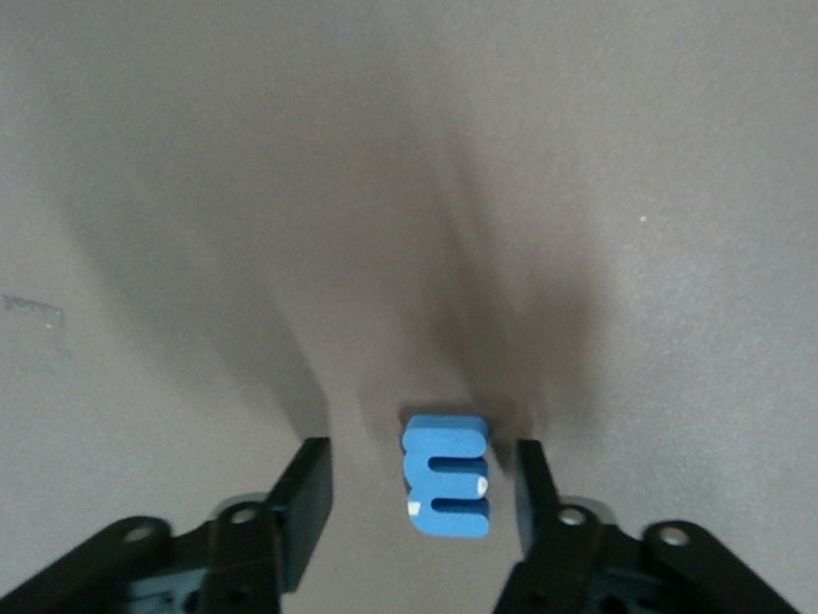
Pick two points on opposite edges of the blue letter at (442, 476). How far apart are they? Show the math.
Actual size ≈ 2.4 cm
Endpoints: (406, 477), (489, 475)
Size in pixels = √((489 - 406)² + (477 - 475)²) = 83 px
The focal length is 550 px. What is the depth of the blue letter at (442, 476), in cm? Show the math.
Depth = focal length · actual size / size in pixels = 550 · 2.4 / 83 = 15.9 cm
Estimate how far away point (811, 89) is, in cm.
12.4
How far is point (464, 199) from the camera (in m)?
0.140
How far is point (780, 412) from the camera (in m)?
0.146
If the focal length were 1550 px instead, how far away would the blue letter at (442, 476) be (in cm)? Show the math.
Depth = focal length · actual size / size in pixels = 1550 · 2.4 / 83 = 44.8 cm
